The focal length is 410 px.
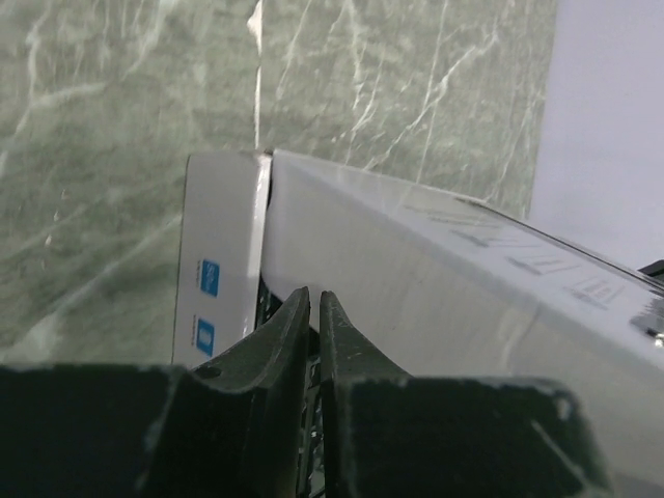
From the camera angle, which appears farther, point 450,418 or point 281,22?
point 281,22

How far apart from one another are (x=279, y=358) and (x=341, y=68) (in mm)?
248

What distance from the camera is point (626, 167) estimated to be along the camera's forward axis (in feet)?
2.07

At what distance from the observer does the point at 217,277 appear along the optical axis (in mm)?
187

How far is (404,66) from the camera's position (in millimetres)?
340

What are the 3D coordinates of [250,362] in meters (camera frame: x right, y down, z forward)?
(-0.016, 0.022, 0.082)

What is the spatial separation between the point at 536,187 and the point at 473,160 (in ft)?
1.00

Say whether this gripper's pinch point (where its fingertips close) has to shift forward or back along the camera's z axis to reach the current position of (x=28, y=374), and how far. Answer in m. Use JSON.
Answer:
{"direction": "back", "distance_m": 0.115}

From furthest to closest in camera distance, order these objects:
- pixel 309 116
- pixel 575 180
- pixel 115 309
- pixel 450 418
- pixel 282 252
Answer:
pixel 575 180 > pixel 309 116 > pixel 115 309 > pixel 282 252 > pixel 450 418

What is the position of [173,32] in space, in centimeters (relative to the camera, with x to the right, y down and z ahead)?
(-7.4, -10.4, 19.1)

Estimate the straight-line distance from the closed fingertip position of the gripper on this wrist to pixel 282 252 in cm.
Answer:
3.1

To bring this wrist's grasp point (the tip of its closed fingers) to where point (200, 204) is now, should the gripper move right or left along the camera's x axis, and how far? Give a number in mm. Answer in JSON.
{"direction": "left", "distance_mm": 57}

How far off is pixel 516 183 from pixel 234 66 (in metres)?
0.52

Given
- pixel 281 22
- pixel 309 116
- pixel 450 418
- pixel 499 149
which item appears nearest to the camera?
pixel 450 418

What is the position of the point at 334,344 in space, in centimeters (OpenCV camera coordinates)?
(0.1, 2.1, 9.3)

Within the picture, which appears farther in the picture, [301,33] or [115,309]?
[301,33]

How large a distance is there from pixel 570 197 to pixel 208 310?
0.69 meters

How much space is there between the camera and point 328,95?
27.7cm

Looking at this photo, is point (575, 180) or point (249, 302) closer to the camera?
point (249, 302)

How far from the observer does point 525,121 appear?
1.983 ft

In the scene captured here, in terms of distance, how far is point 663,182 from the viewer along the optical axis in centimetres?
60.4

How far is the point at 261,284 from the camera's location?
17.6 cm

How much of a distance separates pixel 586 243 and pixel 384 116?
1.732ft

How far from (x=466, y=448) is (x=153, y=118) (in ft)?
0.66

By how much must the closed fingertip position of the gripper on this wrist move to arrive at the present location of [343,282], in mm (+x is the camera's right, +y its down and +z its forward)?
(11, -5, 11)

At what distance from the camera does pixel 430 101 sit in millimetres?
380

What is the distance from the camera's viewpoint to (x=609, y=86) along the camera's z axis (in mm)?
636
